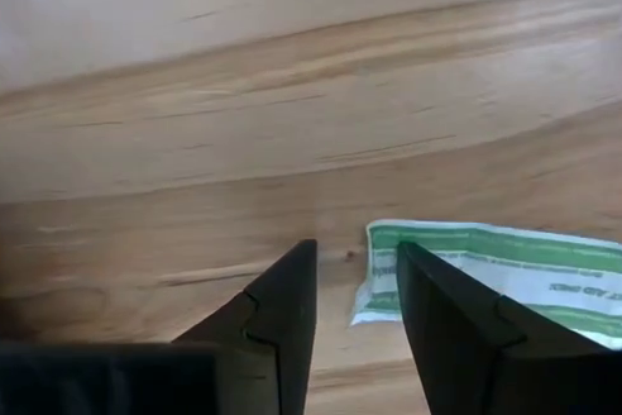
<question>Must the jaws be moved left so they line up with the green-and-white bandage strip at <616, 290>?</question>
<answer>No</answer>
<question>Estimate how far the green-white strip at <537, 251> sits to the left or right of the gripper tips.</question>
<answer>Close to 0.047 m to the right.</answer>
